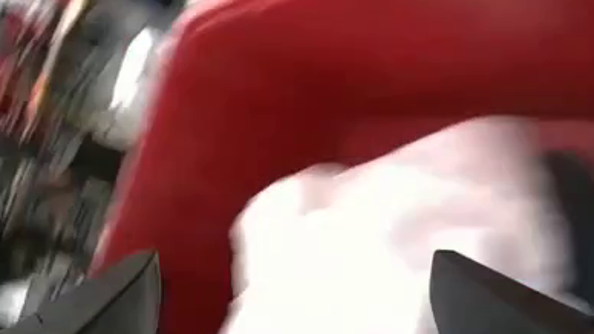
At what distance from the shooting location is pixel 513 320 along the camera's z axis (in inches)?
3.12

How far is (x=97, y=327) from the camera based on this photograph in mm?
68

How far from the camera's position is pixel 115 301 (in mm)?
75

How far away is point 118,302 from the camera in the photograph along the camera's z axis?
7.6cm

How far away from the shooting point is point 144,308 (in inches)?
3.48

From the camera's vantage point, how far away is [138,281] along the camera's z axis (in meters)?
0.085

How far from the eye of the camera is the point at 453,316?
97mm

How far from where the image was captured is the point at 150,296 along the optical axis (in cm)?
9.1

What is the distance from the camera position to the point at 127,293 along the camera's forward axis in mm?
80
